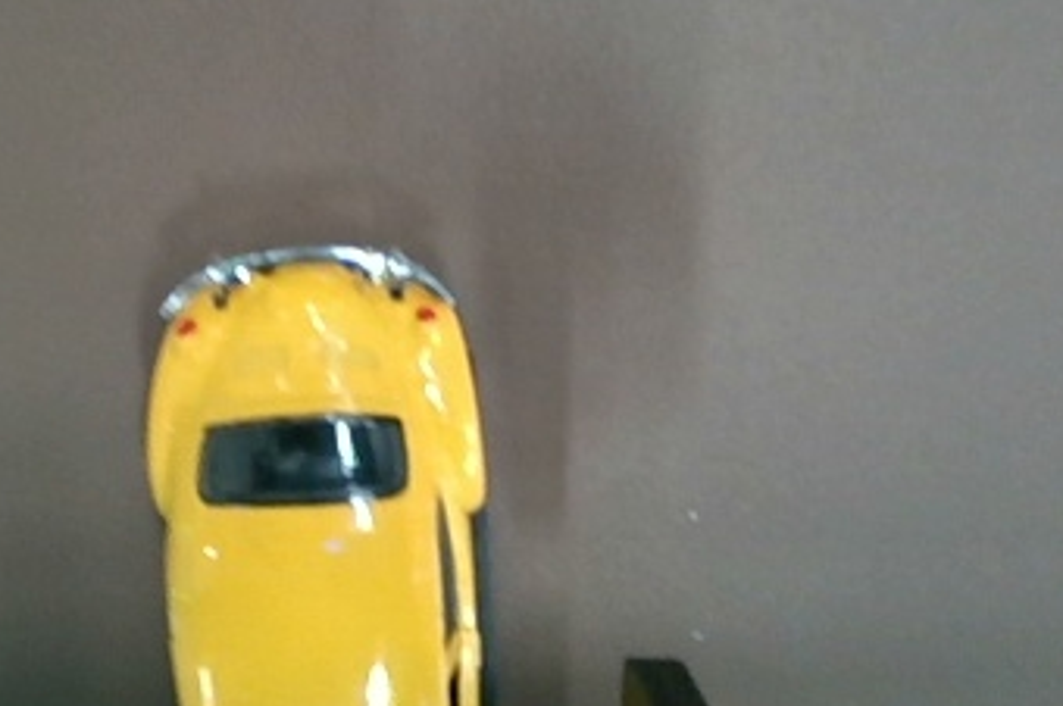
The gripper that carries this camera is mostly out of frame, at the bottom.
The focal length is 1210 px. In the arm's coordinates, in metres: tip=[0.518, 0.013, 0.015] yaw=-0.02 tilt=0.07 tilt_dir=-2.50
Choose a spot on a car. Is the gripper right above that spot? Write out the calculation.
Car: at (329, 648)
Spot straight below the gripper: (278, 685)
Gap right in the picture ≈ 0.008 m
Gap up in the picture ≈ 0.014 m
Picture right, in the arm's axes = (cos(yaw), sin(yaw)) = (cos(-0.02), sin(-0.02)) = (1.000, -0.020)
Picture up, in the arm's axes = (-sin(yaw), cos(yaw)) = (0.020, 1.000)
Move = gap right * picture right + gap up * picture up = 0.008 * (1.000, -0.020) + 0.014 * (0.020, 1.000) = (0.008, 0.014) m
Goal = tip + move = (0.518, 0.013) + (0.008, 0.014) = (0.526, 0.027) m
Length of the move = sqrt(0.008^2 + 0.014^2) = 0.016 m
Lined up (within 0.02 m)? 0.016 < 0.02, so yes
